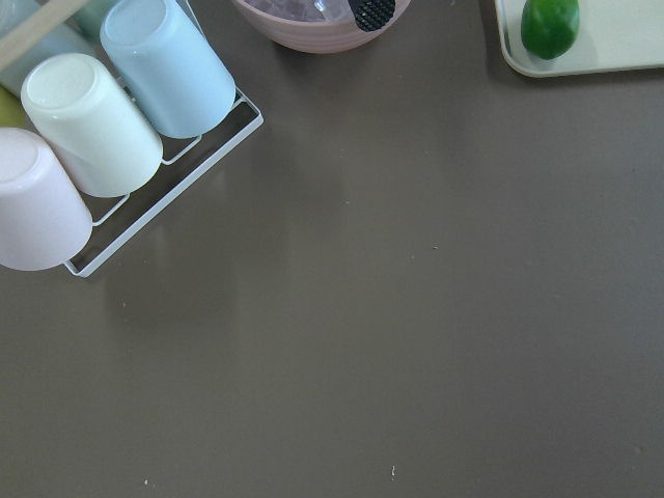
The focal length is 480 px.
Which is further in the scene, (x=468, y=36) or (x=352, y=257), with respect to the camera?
(x=468, y=36)

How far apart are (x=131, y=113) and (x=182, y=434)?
10.44 inches

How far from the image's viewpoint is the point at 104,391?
425mm

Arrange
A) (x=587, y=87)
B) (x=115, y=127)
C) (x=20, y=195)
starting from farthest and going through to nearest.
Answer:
(x=587, y=87) > (x=115, y=127) > (x=20, y=195)

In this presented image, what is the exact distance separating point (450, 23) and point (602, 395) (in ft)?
1.227

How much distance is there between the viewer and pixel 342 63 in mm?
479

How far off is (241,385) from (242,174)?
19.4 cm

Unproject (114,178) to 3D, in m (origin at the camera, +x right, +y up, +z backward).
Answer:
(-0.160, 0.054, -0.355)

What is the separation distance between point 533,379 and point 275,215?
268mm

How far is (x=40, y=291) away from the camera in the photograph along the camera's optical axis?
1.468 feet

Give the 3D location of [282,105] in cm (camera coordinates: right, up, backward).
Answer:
(-4.9, 14.4, -47.3)

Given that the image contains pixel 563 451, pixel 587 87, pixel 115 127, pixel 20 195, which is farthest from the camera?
pixel 587 87

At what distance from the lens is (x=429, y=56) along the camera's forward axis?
1.561 feet

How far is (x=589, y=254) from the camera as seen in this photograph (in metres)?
0.428

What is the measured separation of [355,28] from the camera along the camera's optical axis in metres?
0.392

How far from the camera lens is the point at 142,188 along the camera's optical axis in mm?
460

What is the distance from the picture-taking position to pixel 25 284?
0.449 metres

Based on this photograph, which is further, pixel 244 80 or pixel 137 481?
pixel 244 80

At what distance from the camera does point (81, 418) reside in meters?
0.421

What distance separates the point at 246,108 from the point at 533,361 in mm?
351

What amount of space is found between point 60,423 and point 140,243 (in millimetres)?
172

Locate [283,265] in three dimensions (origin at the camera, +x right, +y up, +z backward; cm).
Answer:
(-4.4, -1.2, -44.0)

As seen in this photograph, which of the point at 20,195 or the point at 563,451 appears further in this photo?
the point at 563,451
